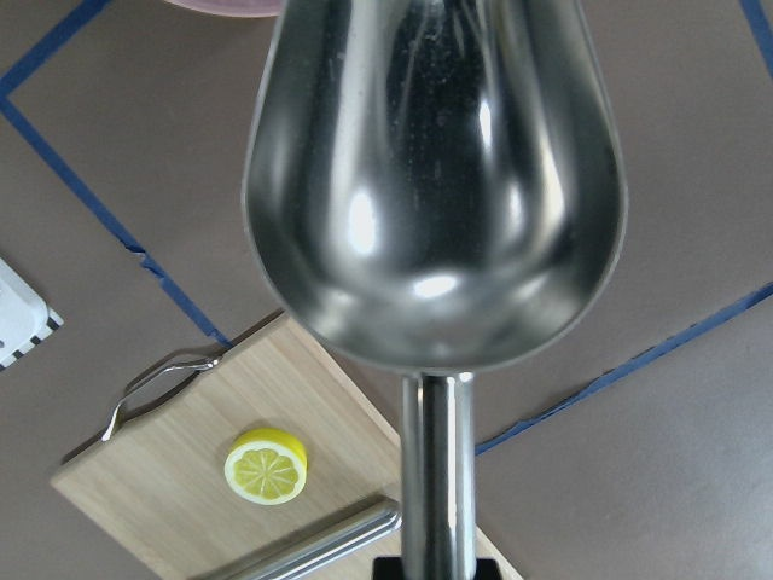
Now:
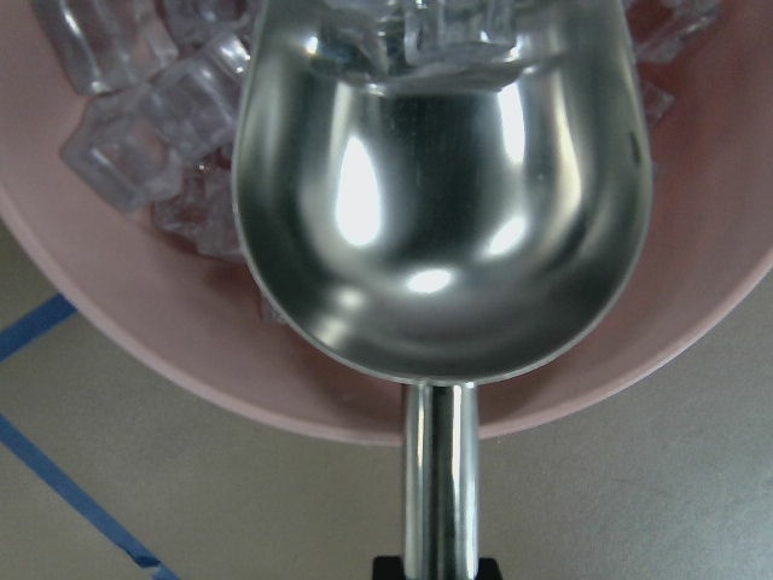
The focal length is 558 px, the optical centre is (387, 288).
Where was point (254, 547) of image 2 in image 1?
[210, 240]
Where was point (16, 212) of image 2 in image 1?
out of view
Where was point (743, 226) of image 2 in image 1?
out of view
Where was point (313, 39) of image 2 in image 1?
out of view
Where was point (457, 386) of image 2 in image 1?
moved
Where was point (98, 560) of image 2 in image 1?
[101, 247]
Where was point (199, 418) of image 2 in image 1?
[161, 123]
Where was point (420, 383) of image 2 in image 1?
moved
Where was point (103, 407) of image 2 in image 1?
[94, 114]
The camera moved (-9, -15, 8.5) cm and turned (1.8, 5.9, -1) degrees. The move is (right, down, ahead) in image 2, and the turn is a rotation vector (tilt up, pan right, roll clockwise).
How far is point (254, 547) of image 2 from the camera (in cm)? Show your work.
Same point in image 1: (210, 240)
Lens distortion: small
Corrected for the turn = (210, 240) rotated by (-1.8, -5.9, 1) degrees = (146, 252)
Disparity in y = 252 - 547 = -295 px
Pixels from centre = 252 - 288 = -36 px
Depth = (focal length * move down - pixels from centre * move ahead) / disparity = (558 * (-15) - (-36) * 8.5) / (-295) = (-8370 - (-306)) / (-295) = -8064 / (-295) = 27.3 cm
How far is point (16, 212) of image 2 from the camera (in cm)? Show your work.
Same point in image 1: out of view, so can't triangulate
Depth by eye: about 11.9 cm
